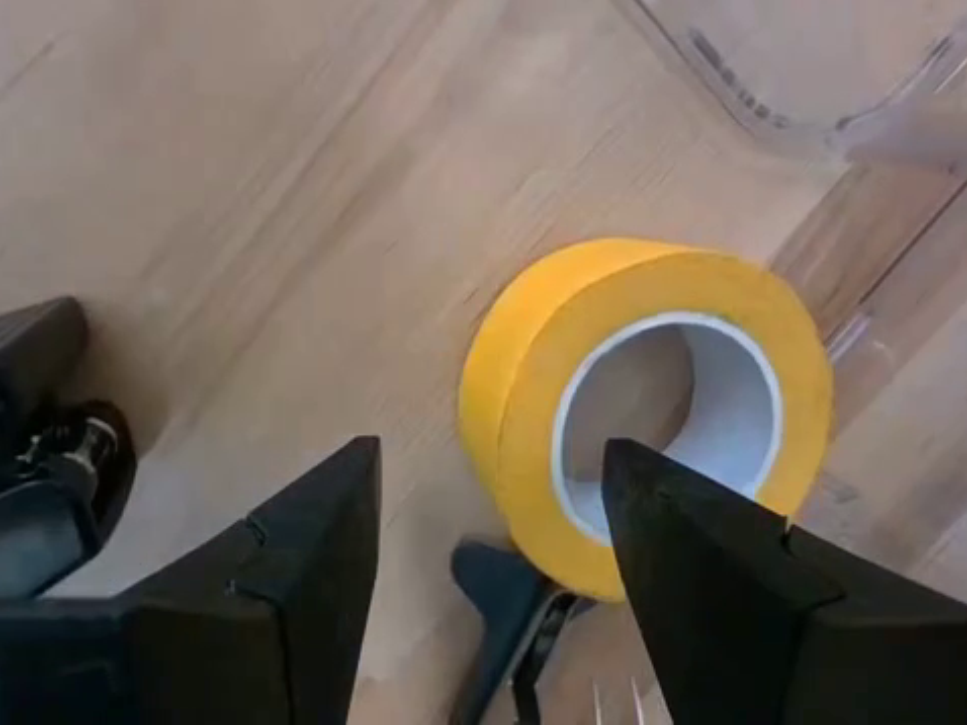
<question>how far to the yellow tape roll from the fingertips</question>
<answer>3.7 cm</answer>
